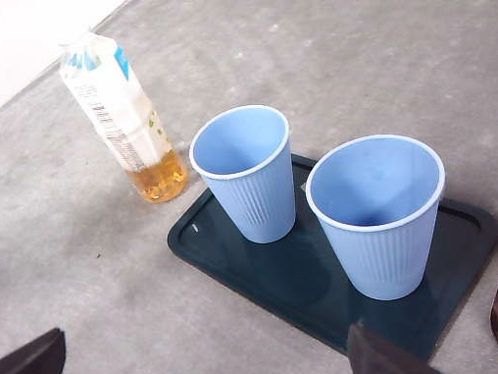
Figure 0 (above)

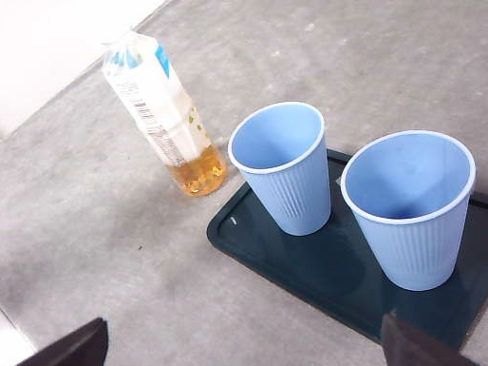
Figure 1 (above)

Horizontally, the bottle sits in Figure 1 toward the left.
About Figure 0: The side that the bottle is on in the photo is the left.
